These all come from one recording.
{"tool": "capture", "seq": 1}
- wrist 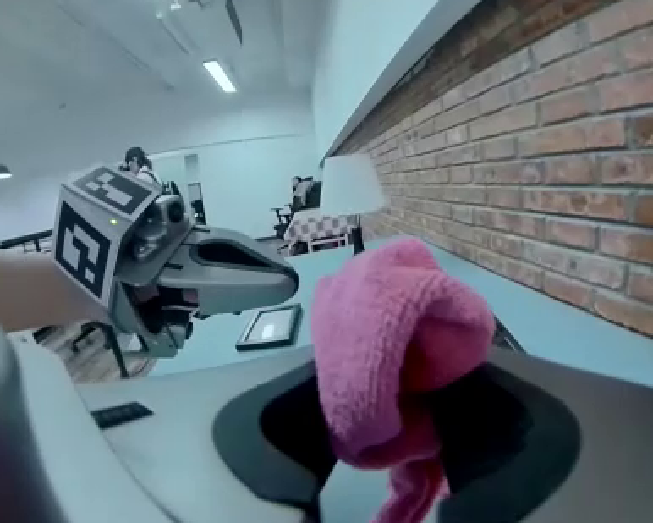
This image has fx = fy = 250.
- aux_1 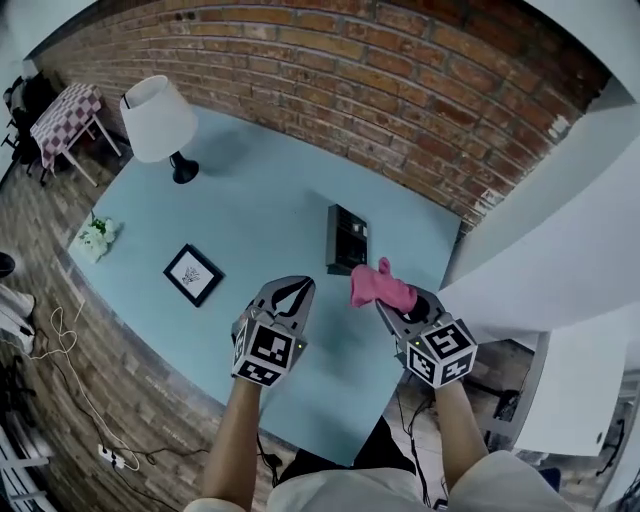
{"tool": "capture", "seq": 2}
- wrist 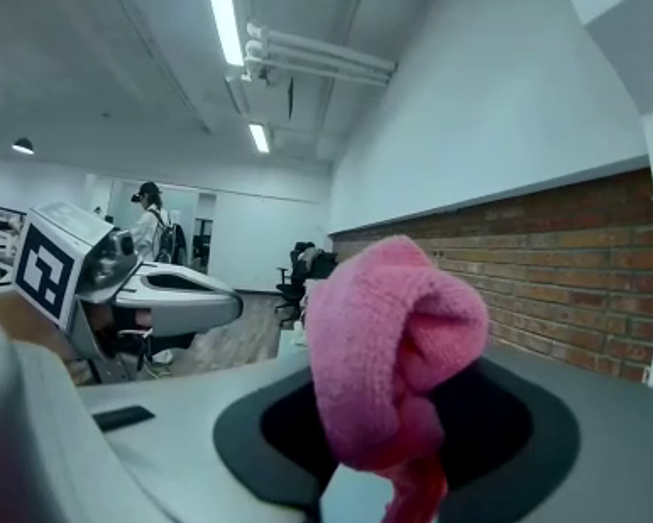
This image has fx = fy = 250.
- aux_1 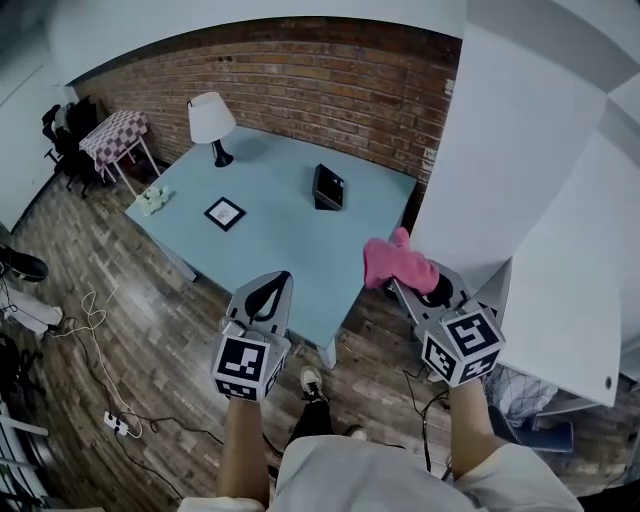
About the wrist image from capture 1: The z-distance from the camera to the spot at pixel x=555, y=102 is twenty-six centimetres.
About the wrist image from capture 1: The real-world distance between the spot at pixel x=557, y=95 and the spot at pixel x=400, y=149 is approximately eighty-one centimetres.
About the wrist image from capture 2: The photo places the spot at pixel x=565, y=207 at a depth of fifty-two centimetres.
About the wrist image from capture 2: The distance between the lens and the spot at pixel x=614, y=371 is thirty-eight centimetres.
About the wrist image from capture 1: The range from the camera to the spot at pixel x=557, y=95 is twenty-five centimetres.
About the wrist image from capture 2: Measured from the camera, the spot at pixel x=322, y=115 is three hundred fifty-one centimetres away.
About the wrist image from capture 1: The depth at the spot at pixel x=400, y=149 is one hundred three centimetres.
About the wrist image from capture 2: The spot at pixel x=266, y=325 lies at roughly three hundred seventy-eight centimetres from the camera.
